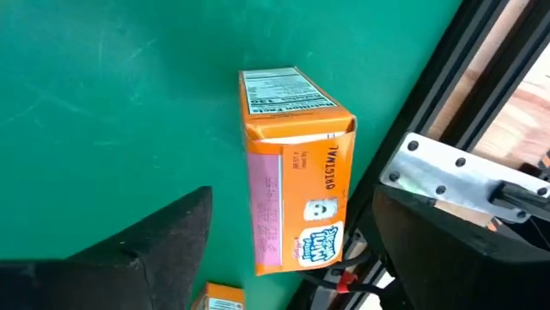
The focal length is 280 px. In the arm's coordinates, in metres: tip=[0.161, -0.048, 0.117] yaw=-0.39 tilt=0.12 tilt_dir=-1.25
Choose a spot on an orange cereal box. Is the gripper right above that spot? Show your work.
Orange cereal box: at (296, 172)
Where the gripper would land: (300, 200)
Gap right in the picture ≈ -0.001 m
Gap up in the picture ≈ 0.014 m
Picture right, in the arm's axes = (cos(yaw), sin(yaw)) = (cos(-0.39), sin(-0.39)) = (0.925, -0.380)
Picture up, in the arm's axes = (-sin(yaw), cos(yaw)) = (0.380, 0.925)
Move = gap right × picture right + gap up × picture up = -0.001 × (0.925, -0.380) + 0.014 × (0.380, 0.925) = (0.004, 0.013) m
Target = tip + move = (0.161, -0.048) + (0.004, 0.013) = (0.165, -0.035) m
Distance to move = √(0.004² + 0.013²) = 0.014 m
Lined up (within 0.02 m)? 0.014 < 0.02, so yes
